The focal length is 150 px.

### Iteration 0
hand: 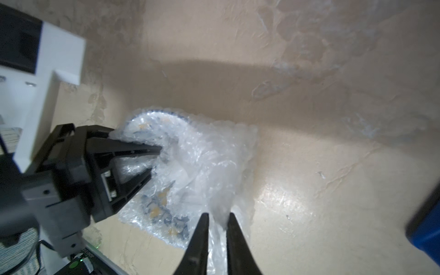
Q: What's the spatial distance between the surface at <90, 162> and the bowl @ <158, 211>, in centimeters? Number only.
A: 7.7
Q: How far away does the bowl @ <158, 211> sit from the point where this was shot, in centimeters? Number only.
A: 15.4
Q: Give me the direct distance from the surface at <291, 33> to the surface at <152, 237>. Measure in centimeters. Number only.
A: 32.2

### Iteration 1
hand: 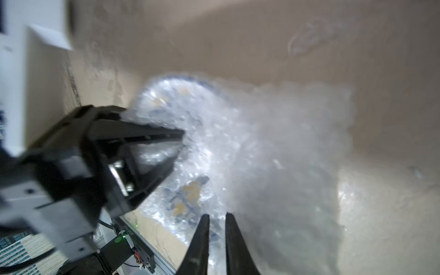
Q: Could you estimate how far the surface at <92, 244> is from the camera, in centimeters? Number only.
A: 9.4
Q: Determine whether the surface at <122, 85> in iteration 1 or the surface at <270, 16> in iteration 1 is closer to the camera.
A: surface at <270, 16> in iteration 1
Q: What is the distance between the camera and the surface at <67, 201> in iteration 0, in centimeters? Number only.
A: 9.6

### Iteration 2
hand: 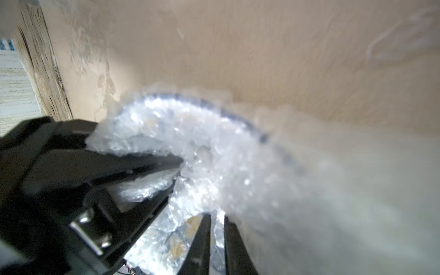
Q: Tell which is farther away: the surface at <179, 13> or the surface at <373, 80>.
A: surface at <179, 13>
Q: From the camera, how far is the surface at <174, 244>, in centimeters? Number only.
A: 10.8
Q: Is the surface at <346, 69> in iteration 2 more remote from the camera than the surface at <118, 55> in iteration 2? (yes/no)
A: No.
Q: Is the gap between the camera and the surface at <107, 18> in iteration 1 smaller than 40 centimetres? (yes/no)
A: Yes.
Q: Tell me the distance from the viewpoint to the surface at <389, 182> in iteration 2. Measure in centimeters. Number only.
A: 7.2
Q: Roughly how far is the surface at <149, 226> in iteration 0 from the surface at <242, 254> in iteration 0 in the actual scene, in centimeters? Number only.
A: 12.7
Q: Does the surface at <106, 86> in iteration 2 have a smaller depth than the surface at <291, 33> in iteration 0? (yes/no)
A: No.
